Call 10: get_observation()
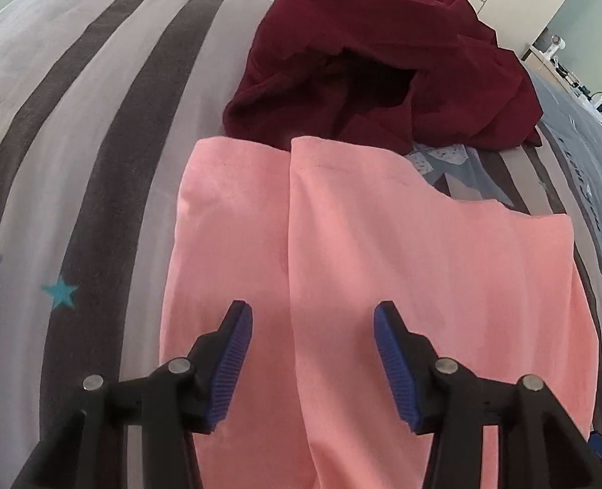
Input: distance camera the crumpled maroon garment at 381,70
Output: 7.2 inches.
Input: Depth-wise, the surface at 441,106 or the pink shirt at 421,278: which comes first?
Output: The pink shirt at 421,278.
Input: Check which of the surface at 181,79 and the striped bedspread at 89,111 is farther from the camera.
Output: The surface at 181,79.
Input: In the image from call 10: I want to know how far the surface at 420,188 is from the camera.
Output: 6.5 inches.
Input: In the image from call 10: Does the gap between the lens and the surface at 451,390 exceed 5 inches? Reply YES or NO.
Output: NO.
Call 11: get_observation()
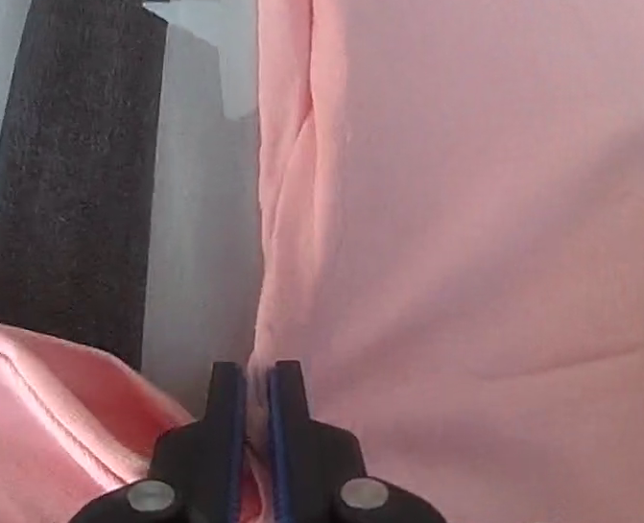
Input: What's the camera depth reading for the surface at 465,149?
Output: 7.1 inches.
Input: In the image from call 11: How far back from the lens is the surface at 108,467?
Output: 4.2 inches.
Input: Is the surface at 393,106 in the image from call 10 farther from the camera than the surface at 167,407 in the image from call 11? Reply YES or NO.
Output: YES.
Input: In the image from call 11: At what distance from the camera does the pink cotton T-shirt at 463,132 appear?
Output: 7.2 inches.
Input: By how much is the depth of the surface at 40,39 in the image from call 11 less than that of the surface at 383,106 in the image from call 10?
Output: 1.6 inches.
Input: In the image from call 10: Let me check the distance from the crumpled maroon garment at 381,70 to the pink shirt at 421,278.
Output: 5.6 inches.
